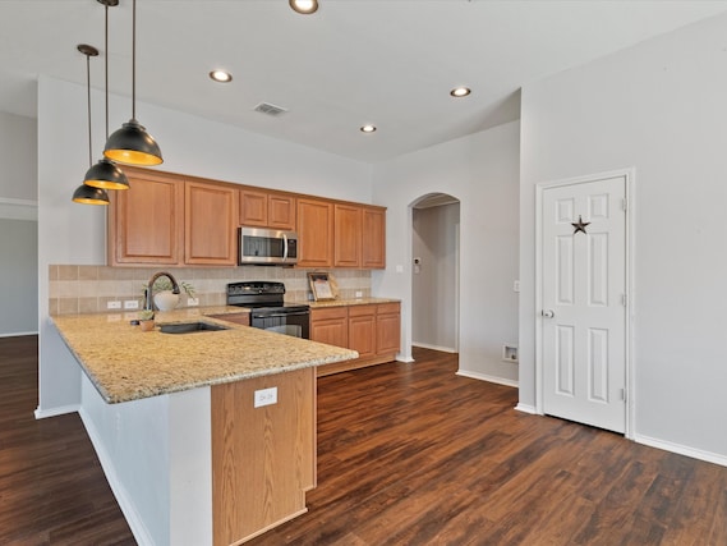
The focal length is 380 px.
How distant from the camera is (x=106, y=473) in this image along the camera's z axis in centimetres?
238

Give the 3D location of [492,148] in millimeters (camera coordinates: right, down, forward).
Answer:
(1519, -1470, 4615)

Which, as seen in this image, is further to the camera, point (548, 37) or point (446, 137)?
point (446, 137)

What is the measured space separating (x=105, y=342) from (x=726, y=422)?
3.92 m

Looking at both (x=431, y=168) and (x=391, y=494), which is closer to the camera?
(x=391, y=494)

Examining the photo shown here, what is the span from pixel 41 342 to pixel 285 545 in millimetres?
2996

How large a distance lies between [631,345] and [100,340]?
365 centimetres

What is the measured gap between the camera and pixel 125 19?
2538mm

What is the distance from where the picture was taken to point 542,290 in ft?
11.6

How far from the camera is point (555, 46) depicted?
3.01 metres

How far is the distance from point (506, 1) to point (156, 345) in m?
2.92

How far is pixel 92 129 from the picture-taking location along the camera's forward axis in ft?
11.6

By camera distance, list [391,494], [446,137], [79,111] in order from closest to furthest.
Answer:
1. [391,494]
2. [79,111]
3. [446,137]

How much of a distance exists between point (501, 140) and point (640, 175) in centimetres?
178

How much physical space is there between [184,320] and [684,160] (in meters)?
3.81

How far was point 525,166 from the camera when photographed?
12.0 feet

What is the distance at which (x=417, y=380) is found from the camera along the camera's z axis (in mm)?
4609

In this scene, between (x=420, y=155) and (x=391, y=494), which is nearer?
(x=391, y=494)

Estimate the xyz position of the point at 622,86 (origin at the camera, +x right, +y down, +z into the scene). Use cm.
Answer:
(203, -147, 311)

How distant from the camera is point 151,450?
162cm

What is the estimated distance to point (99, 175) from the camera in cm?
241

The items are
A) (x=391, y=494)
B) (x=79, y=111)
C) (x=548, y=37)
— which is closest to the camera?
(x=391, y=494)

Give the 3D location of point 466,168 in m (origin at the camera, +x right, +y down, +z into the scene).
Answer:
(1.30, -1.32, 4.90)
